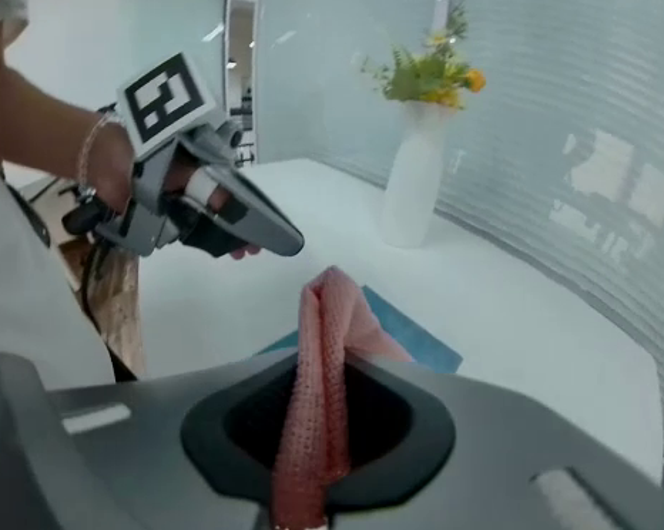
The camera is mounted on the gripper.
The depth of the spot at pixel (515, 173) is 0.34 m.
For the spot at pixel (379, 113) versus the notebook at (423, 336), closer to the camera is the notebook at (423, 336).
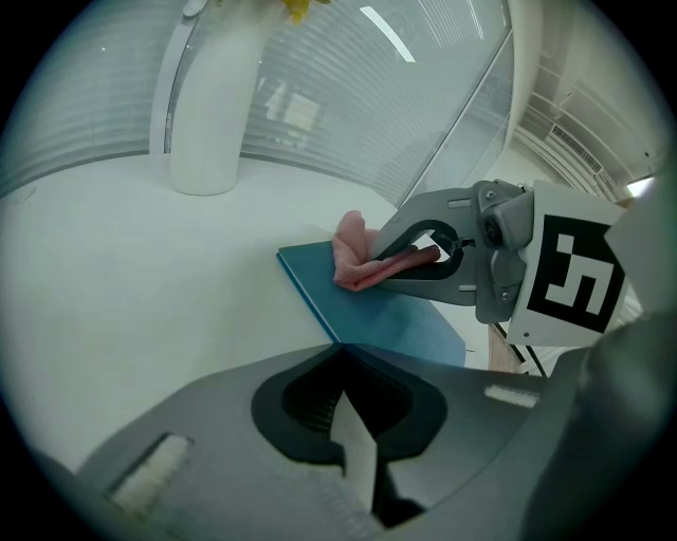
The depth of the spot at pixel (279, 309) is 0.12 m.
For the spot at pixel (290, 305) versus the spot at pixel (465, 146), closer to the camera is the spot at pixel (290, 305).
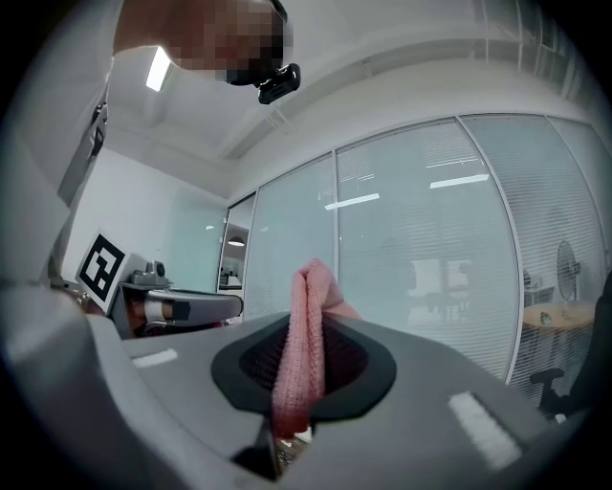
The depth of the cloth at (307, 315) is 0.10 m.
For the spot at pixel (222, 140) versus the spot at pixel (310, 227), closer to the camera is the spot at pixel (310, 227).
